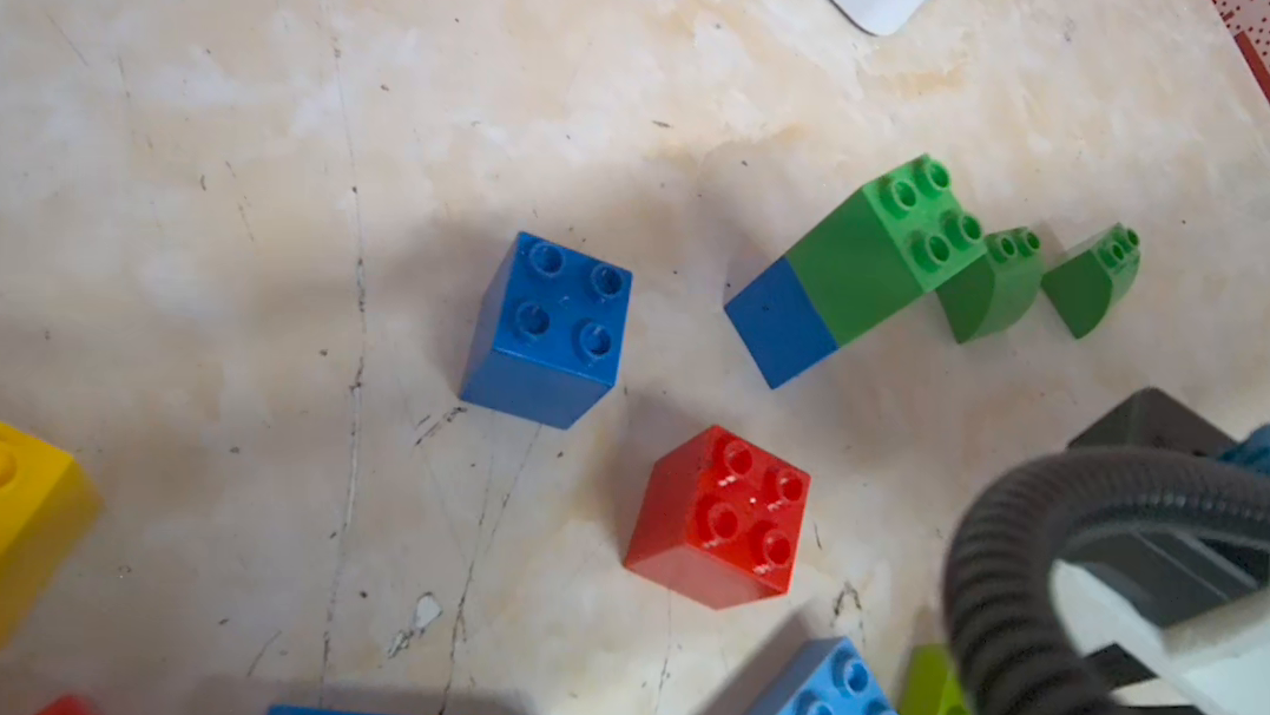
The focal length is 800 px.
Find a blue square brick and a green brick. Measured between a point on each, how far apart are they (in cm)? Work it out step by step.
Blue square brick: at (550, 323), depth ≈ 19.1 cm
Green brick: at (895, 240), depth ≈ 20.8 cm
Offset in the image plane ≈ 9.0 cm
Depth offset = 20.8 - 19.1 = 1.7 cm
Total distance = √(offset in the image plane² + depth offset²) = √(9.0² + 1.7²) = 9.2 cm
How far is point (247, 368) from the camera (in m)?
0.196
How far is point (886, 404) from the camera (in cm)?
29.0
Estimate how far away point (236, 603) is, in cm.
17.8
